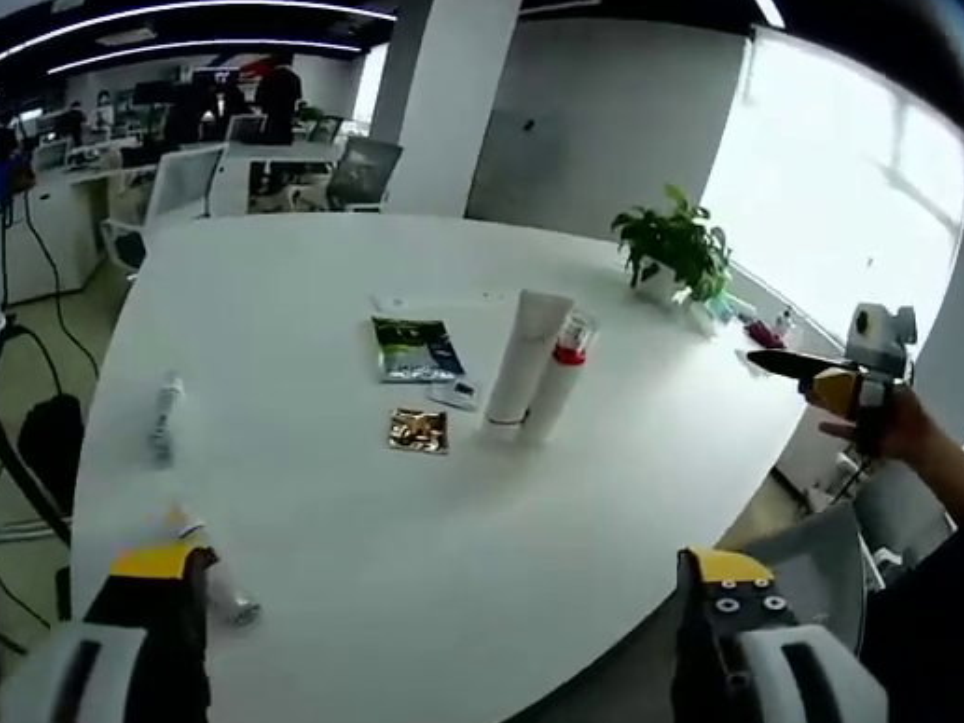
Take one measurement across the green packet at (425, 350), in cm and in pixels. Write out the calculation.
Physical size ≈ 10.9 cm
Edges: (379, 350), (454, 350)
Size in the image = 454 - 379 = 75 px
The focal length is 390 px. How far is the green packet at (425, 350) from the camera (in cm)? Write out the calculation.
Depth = focal length × physical size / size in the image = 390 × 10.9 / 75 = 56.7 cm
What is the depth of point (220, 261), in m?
0.678
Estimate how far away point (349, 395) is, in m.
0.462
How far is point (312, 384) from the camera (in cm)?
46.1
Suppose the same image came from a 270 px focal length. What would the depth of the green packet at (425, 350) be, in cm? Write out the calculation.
Depth = focal length × physical size / size in the image = 270 × 10.9 / 75 = 39.2 cm
